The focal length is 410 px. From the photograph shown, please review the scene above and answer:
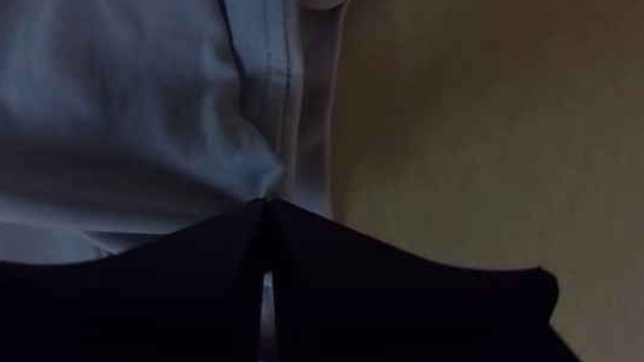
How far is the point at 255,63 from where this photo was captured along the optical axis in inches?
4.41

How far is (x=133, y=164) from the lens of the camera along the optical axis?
0.121 m

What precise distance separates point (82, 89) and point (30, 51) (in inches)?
0.99

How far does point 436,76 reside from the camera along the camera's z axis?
0.152 meters

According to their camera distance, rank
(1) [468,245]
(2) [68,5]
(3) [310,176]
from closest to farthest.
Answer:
(2) [68,5], (3) [310,176], (1) [468,245]

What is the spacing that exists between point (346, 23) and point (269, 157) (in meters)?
0.061

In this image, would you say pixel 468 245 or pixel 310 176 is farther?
pixel 468 245

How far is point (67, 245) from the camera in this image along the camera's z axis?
0.137m

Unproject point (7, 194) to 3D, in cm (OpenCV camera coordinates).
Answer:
(-10.8, 1.0, 11.3)

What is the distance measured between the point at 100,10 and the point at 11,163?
0.065 meters

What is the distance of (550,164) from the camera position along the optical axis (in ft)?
0.553

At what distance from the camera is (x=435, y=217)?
16.4cm

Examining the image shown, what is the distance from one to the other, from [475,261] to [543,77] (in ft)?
0.280

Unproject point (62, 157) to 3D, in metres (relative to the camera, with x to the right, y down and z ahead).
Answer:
(-0.086, -0.005, 0.118)

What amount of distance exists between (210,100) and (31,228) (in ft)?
0.310

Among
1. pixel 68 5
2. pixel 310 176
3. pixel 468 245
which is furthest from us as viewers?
pixel 468 245

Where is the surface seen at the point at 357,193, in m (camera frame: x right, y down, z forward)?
(0.014, 0.005, 0.156)

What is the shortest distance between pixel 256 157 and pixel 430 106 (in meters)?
0.073

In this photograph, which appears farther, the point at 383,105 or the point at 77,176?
the point at 383,105

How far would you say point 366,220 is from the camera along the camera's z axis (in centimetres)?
15.9

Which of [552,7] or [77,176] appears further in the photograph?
[552,7]

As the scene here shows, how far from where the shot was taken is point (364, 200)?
0.157m

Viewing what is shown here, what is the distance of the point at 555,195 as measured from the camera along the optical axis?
17.3 cm
